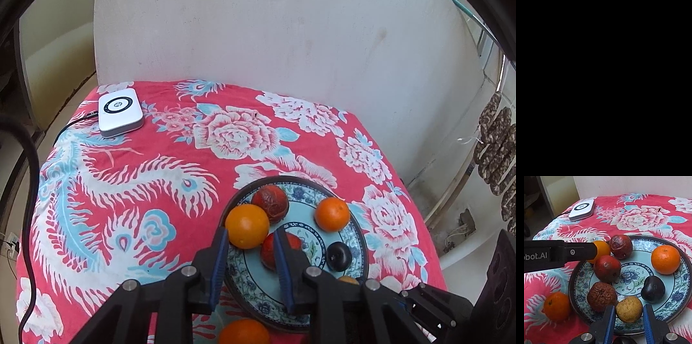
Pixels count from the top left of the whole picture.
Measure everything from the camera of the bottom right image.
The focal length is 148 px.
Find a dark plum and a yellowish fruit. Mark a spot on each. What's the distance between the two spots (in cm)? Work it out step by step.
Dark plum: at (653, 289), depth: about 13.9 cm
Yellowish fruit: at (629, 309), depth: about 12.0 cm
Gap across the image: about 2.7 cm
Depth gap = 13.9 - 12.0 = 1.9 cm
Distance = sqrt(gap across the image^2 + depth gap^2) = sqrt(2.7^2 + 1.9^2) = 3.3 cm
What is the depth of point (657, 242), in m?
0.205
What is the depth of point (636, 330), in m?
0.124
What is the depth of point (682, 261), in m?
0.175
